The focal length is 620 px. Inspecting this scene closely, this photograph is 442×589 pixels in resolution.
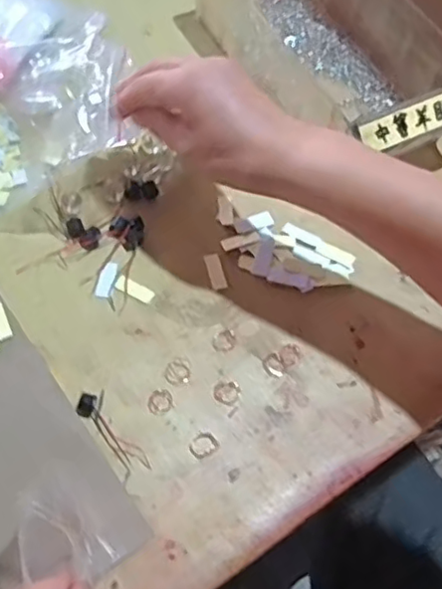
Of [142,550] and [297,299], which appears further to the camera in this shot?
[297,299]

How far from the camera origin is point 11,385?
0.377 meters

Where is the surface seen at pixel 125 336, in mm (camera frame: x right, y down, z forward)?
(-63, 28, 407)

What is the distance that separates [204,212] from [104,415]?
173mm

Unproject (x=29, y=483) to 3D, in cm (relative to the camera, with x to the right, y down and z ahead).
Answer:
(-11.1, 11.0, 35.0)

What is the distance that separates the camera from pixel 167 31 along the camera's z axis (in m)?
0.561

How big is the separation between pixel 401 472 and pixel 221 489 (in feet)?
1.050

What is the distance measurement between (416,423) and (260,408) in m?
0.098

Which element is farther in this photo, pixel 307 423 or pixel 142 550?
pixel 307 423

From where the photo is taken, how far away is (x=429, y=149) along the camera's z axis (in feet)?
1.720

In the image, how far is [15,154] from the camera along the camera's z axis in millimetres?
462

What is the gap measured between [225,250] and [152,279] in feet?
0.192

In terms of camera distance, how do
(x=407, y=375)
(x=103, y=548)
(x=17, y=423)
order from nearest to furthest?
(x=103, y=548), (x=17, y=423), (x=407, y=375)

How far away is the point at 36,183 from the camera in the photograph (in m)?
0.455

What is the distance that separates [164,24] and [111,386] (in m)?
0.352

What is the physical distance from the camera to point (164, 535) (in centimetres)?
34.5

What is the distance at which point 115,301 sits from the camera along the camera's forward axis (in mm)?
418

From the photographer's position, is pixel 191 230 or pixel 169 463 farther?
pixel 191 230

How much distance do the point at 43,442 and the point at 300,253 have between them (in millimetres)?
222

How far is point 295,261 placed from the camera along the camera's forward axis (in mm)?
448

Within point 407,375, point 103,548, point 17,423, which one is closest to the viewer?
point 103,548

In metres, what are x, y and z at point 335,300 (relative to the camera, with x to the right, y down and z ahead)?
(0.080, 0.005, 0.440)

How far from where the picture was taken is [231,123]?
0.359 meters
